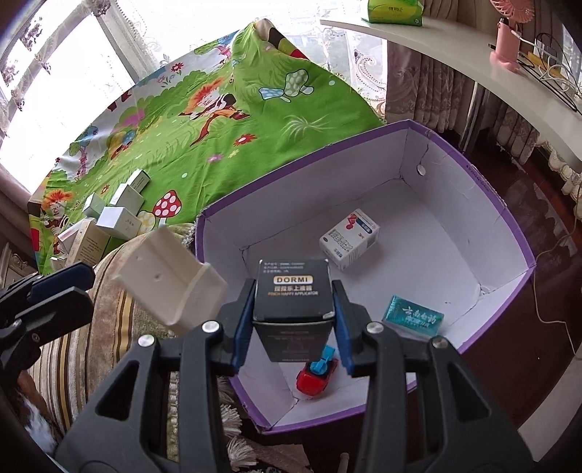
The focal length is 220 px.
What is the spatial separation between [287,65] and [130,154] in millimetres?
447

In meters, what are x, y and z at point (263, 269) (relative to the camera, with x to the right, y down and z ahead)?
(-0.017, 0.023, 0.119)

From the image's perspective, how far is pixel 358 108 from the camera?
275 millimetres

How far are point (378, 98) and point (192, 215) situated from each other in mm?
988

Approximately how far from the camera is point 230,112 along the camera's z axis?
38.0 centimetres

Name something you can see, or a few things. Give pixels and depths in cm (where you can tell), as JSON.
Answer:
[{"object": "black DORMI box", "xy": [293, 302], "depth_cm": 10.1}, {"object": "purple box", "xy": [509, 226]}, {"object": "teal packet", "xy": [413, 315], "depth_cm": 21.2}, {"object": "white medicine carton", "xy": [349, 238], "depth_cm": 26.5}]

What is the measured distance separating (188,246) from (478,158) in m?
1.470

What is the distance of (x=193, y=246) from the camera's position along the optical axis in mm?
226

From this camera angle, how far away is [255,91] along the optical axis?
333 mm

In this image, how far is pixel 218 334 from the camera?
7.4cm

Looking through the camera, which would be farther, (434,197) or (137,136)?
(137,136)

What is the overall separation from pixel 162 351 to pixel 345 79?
95.2 cm

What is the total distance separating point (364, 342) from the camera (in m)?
0.073

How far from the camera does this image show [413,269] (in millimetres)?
263

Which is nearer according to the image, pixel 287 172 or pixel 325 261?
pixel 325 261

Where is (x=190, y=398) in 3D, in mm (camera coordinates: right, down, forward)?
(-28, 47, 42)

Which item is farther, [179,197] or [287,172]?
[179,197]

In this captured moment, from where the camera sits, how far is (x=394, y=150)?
281mm
